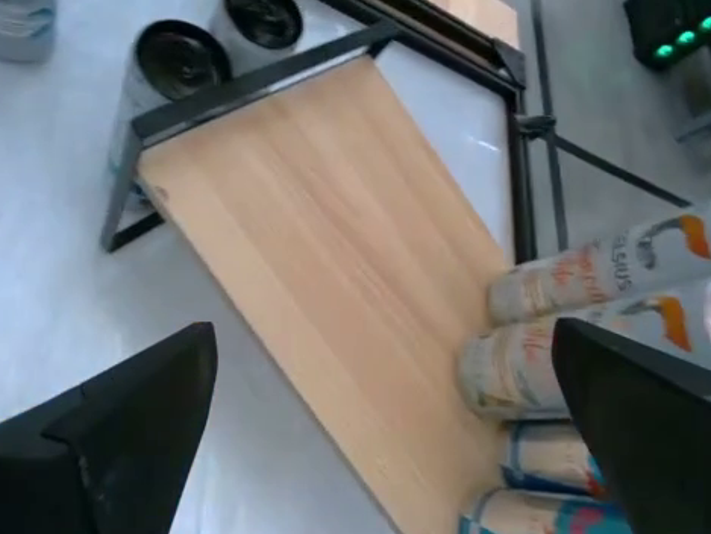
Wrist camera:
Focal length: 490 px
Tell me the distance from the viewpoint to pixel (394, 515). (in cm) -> Pixel (394, 515) is at a depth of 27.1cm.
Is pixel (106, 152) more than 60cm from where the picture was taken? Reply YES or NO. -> NO.
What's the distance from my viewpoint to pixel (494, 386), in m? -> The z-distance from the camera to pixel (494, 386) is 0.293m.
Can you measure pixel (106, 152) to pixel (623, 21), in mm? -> The actual distance between pixel (106, 152) and pixel (623, 21) is close to 3505mm.
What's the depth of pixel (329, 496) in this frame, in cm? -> The camera is separated from pixel (329, 496) by 40.5cm.
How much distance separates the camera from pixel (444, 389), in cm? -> Pixel (444, 389) lies at roughly 31.2cm from the camera.
